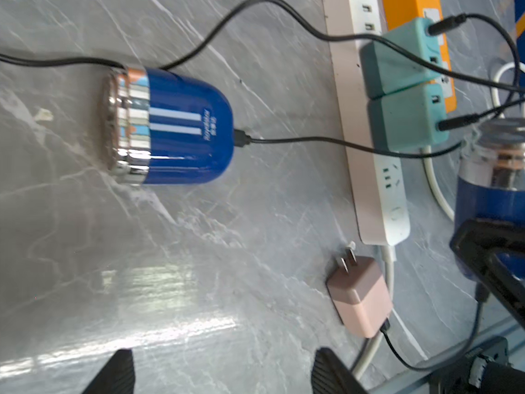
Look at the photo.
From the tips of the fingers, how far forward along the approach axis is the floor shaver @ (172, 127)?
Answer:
8.5 centimetres.
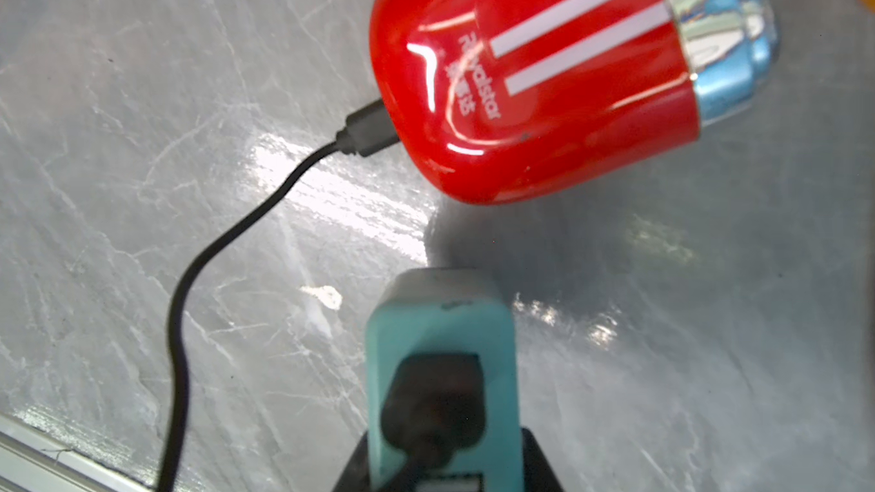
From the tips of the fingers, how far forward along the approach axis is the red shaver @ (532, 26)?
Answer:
1.7 centimetres.
